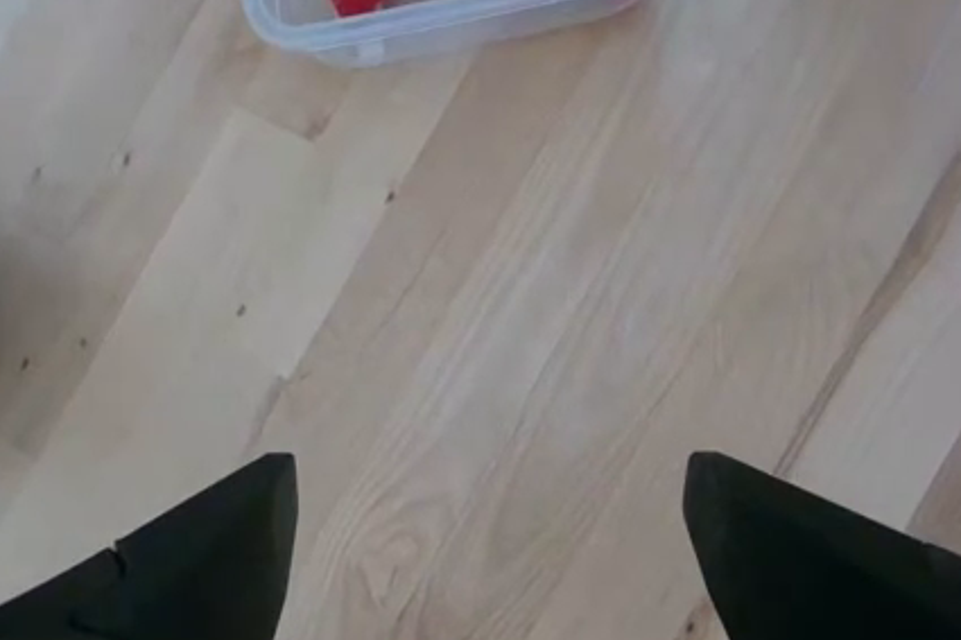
Input: What is the current distance between the fingertips and the container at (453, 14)?
Output: 0.225 metres
